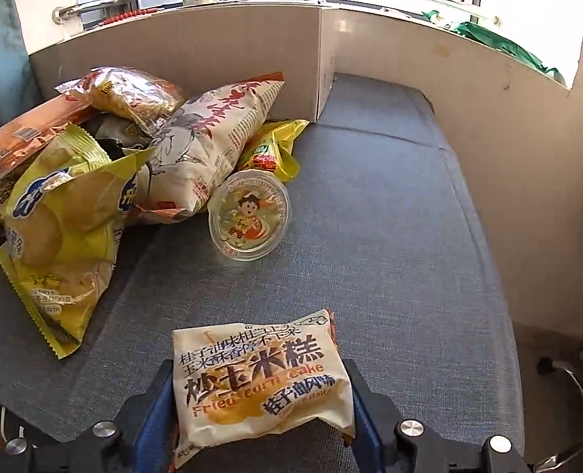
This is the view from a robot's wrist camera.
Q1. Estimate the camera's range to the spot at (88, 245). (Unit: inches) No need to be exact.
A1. Somewhere near 5 in.

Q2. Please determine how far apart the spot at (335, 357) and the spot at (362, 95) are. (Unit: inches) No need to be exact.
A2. Close to 15 in.

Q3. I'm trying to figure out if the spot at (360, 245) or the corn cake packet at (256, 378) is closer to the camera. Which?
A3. The corn cake packet at (256, 378) is the nearer one.

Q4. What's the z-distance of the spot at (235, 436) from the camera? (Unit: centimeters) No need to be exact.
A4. Roughly 8 cm from the viewpoint.

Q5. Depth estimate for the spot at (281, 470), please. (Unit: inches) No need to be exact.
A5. The depth is 4 in.

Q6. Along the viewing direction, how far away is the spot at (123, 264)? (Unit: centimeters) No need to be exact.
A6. Somewhere near 16 cm.

